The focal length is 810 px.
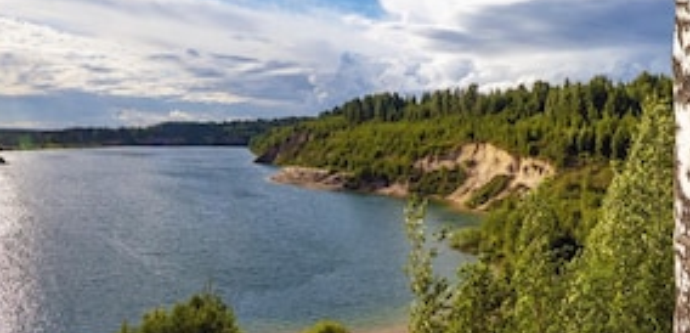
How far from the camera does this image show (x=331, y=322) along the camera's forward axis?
2723 inches

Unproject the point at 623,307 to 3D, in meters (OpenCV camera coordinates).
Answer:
(6.02, 3.07, 17.43)

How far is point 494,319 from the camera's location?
14079mm

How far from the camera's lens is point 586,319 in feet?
56.6

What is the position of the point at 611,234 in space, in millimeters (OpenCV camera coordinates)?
(6502, 1688, 19807)

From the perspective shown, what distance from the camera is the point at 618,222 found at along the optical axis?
19842 mm

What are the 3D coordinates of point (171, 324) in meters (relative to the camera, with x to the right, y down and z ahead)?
(-12.78, 11.66, 58.83)

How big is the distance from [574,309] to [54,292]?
67.4 metres

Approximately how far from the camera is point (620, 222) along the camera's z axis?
1967 cm

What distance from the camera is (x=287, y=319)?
72971 millimetres

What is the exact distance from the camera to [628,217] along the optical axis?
1952cm

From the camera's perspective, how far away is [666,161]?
20591 millimetres

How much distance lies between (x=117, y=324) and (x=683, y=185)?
65.5 m

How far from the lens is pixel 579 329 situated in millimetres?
17236
